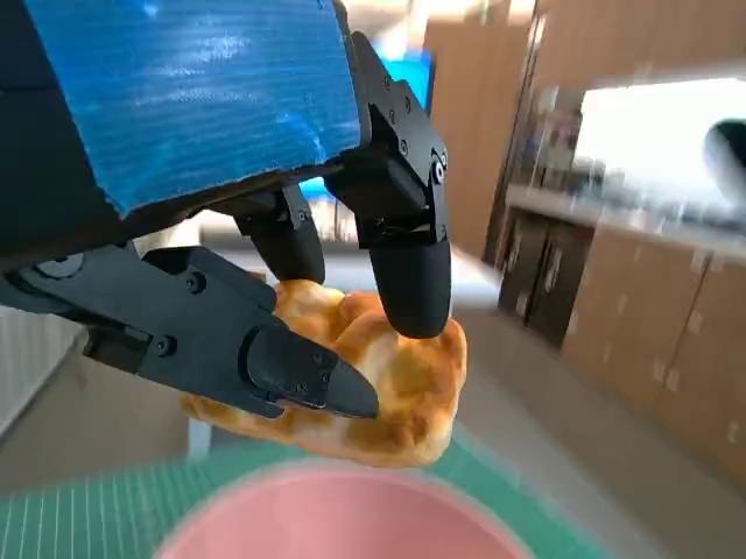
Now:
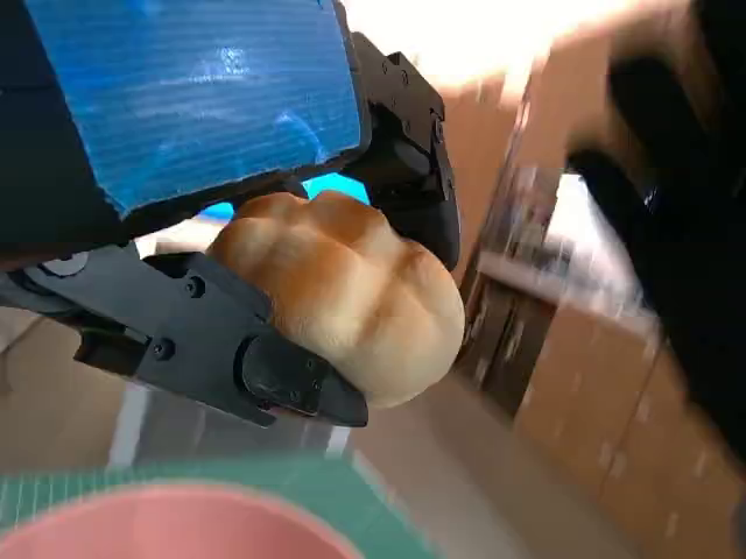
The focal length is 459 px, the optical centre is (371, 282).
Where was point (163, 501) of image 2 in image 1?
[296, 485]
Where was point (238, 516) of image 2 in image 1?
[362, 489]
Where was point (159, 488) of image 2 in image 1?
[289, 474]
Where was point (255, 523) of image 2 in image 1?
[379, 493]
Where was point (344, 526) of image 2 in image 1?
[440, 479]
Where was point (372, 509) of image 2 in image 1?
[461, 460]
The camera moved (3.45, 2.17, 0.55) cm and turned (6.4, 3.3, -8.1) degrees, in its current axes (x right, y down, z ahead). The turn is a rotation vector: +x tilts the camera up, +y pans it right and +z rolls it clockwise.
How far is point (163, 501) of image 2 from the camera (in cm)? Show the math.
In image 1: (296, 485)
Lens distortion: small
Without the rotation = (296, 485) rotated by (-6.4, -3.3, 8.1) degrees = (230, 537)
Disparity in x = 230 - 163 = 67 px
Pixels from centre = 230 - 371 = -141 px
Depth = (focal length * move right - pixels from centre * move ahead) / disparity = (459 * 3.45 - (-141) * 0.55) / 67 = (1583.55 - (-77.55)) / 67 = 1661.1 / 67 = 24.8 cm
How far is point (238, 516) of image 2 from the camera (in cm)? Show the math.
In image 1: (362, 489)
Lens distortion: small
Without the rotation = (362, 489) rotated by (-6.4, -3.3, 8.1) degrees = (299, 550)
Disparity in x = 299 - 238 = 61 px
Pixels from centre = 299 - 371 = -72 px
Depth = (focal length * move right - pixels from centre * move ahead) / disparity = (459 * 3.45 - (-72) * 0.55) / 61 = (1583.55 - (-39.6)) / 61 = 1623.15 / 61 = 26.6 cm
